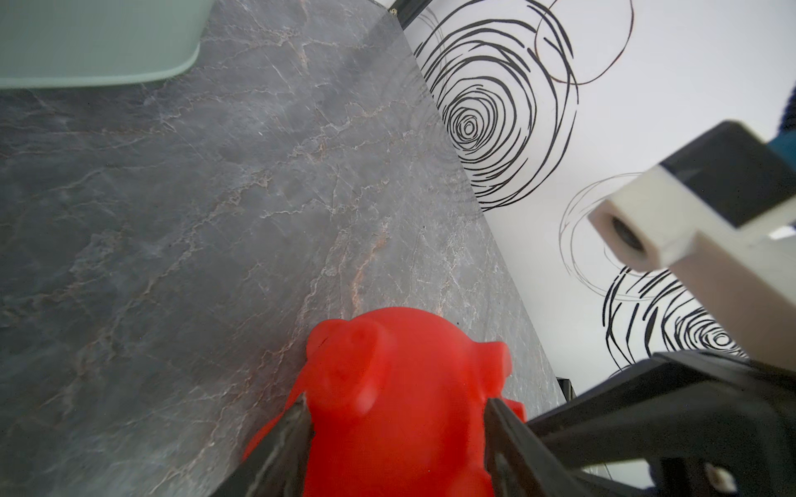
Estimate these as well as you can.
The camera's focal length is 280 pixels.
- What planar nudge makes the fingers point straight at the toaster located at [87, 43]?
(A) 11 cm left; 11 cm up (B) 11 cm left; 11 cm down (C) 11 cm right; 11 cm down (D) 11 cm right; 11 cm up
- A
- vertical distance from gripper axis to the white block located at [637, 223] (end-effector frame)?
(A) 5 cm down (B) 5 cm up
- B
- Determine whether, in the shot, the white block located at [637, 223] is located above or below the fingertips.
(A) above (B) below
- A
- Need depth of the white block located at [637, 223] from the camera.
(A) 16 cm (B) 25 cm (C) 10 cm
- C
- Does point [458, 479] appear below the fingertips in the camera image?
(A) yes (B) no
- A
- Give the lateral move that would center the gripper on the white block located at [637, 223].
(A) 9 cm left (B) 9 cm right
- B
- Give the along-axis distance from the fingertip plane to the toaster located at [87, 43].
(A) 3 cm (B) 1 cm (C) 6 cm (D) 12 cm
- C
